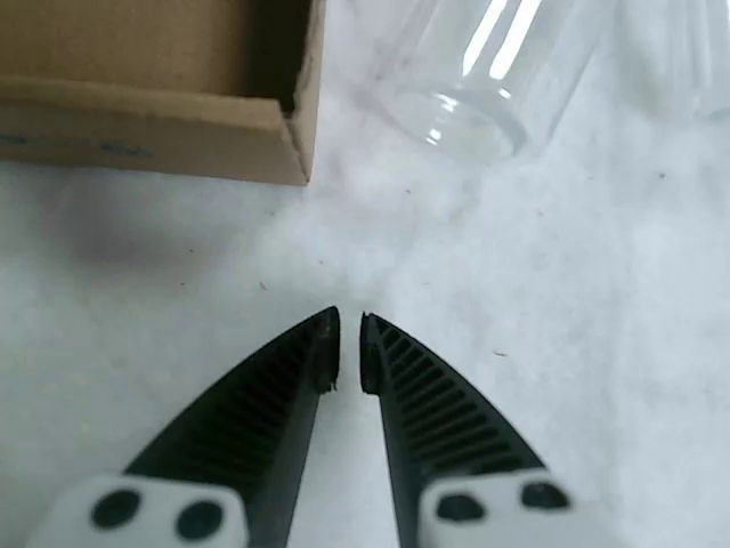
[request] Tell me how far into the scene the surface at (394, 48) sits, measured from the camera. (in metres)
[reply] It's roughly 0.158 m from the lens.
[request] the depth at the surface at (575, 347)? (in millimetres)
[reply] The camera is 154 mm from the surface at (575, 347).
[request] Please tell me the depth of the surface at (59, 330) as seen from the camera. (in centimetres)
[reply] That's 15.1 cm.
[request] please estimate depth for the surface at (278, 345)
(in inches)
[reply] Roughly 4.7 in.
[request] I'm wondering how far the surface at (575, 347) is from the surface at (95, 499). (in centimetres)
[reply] I get 12.9 cm.
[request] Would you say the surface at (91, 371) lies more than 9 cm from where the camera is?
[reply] yes
